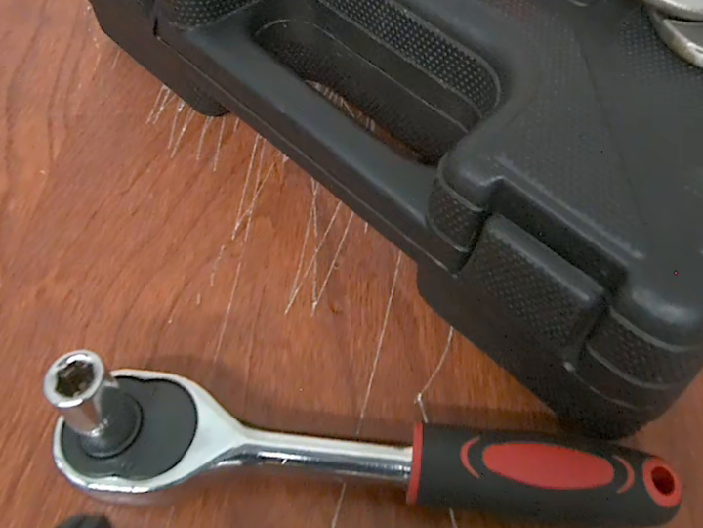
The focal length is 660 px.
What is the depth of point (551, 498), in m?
0.145
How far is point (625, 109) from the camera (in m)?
0.161
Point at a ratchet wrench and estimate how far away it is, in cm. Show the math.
Position in the image: (144, 434)
Opposite edges: (61, 418), (658, 524)
Size in the image = sqrt((658 - 61)**2 + (524 - 418)**2) = 606 px
Physical size ~ 13.1 cm
Distance = focal length * physical size / size in the image = 660 * 13.1 / 606 = 14.3 cm
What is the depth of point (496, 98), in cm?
17.4
